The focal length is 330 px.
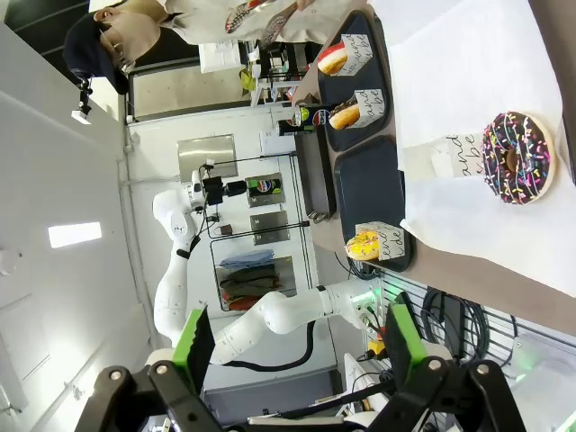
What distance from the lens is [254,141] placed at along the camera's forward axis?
3576mm

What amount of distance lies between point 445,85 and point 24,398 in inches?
94.98

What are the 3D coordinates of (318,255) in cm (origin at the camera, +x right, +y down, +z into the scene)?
(41.0, 33.9, 381.8)

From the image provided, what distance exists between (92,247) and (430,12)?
305.2 cm

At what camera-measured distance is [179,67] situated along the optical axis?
3347 mm

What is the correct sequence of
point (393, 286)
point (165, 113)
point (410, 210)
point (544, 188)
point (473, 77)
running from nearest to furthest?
point (544, 188) → point (473, 77) → point (410, 210) → point (393, 286) → point (165, 113)

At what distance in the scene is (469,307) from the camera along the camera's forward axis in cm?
62.1

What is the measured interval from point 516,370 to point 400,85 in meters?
0.554

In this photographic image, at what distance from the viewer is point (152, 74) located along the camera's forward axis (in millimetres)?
3319

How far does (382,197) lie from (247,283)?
3.369 meters

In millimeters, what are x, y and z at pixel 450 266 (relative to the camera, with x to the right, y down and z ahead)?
(251, 61, 447)

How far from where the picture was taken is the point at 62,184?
7.486 feet

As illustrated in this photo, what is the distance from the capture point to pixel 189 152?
3503mm

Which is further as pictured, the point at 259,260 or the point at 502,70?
the point at 259,260

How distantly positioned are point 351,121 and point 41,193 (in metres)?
2.420

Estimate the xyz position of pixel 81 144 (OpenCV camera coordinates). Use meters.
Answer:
(-1.896, -0.769, 2.624)

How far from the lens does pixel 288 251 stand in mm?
3824

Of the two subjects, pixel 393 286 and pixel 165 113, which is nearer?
pixel 393 286

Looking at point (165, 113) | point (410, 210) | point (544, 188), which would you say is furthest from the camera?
point (165, 113)

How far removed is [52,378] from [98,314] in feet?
2.925

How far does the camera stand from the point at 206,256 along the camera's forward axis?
3751mm

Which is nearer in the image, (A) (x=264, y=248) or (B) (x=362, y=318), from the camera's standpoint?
(B) (x=362, y=318)

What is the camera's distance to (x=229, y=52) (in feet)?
7.036
